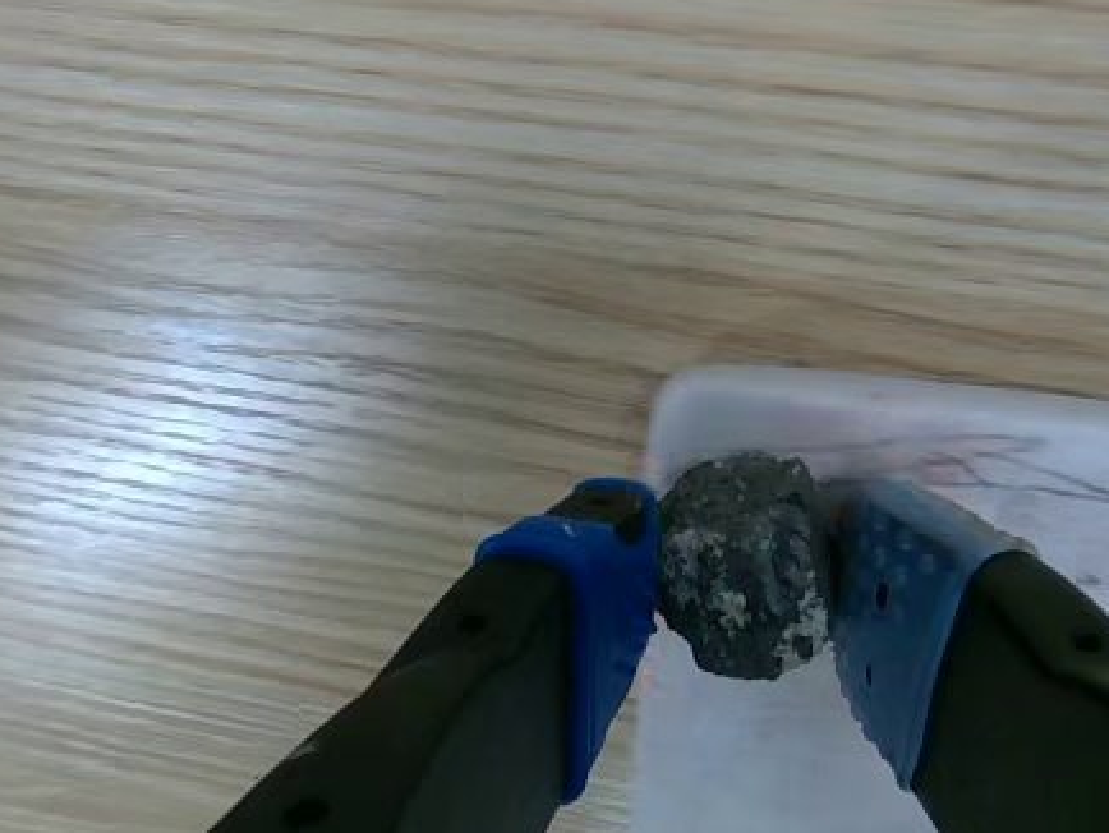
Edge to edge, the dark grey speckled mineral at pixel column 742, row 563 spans 2.2 cm.
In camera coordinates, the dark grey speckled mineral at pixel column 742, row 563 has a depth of 12.7 cm.
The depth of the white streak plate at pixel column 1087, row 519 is 11.8 cm.
